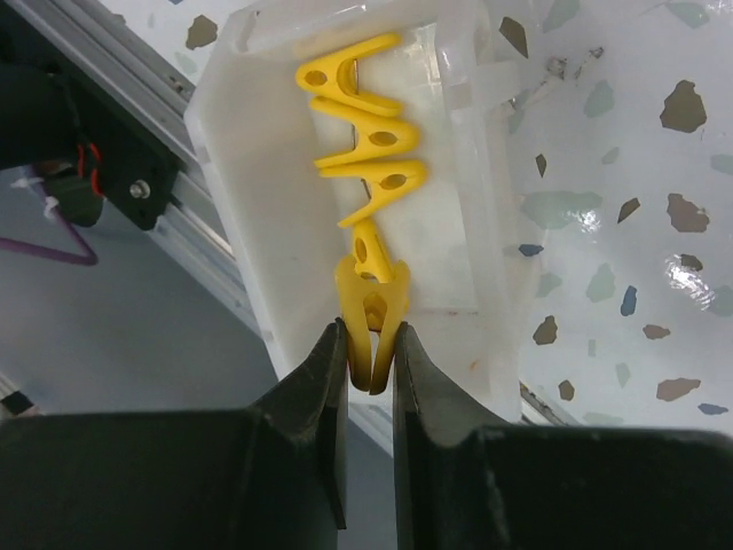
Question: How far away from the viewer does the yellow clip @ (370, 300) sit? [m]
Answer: It's 0.150 m away.

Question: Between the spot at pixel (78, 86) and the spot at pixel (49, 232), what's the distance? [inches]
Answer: That's roughly 6.6 in.

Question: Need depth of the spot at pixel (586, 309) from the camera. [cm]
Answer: Around 22.7 cm.

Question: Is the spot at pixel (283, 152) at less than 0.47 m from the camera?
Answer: Yep

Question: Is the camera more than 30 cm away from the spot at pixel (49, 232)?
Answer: Yep

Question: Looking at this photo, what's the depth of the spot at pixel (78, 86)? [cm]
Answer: The camera is 29.3 cm from the spot at pixel (78, 86).

